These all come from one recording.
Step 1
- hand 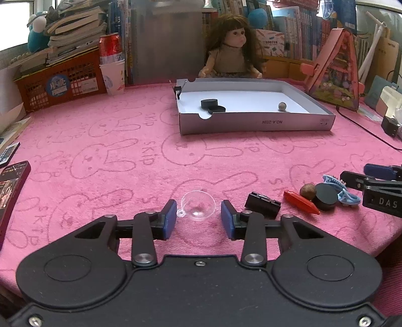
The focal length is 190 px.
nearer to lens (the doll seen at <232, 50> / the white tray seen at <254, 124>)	The white tray
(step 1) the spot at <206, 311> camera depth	3.7 centimetres
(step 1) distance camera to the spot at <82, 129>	31.6 centimetres
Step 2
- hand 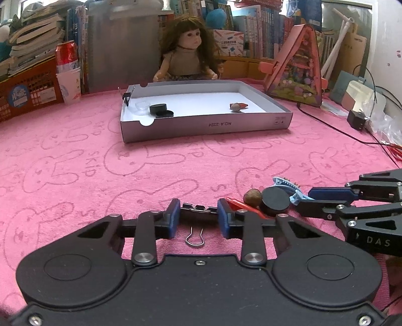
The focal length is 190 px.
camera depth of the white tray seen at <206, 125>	28.4 centimetres
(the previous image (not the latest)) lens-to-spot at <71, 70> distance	45.2 centimetres
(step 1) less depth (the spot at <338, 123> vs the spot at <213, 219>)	The spot at <213, 219>
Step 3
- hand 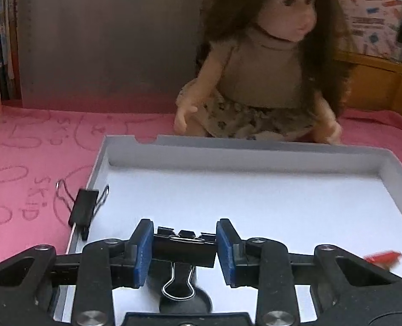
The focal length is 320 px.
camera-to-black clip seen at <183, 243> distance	13.9 centimetres
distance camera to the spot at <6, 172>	27.3 centimetres
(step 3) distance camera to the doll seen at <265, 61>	31.7 centimetres
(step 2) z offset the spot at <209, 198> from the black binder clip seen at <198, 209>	4.7 centimetres
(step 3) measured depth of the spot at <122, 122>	36.2 centimetres
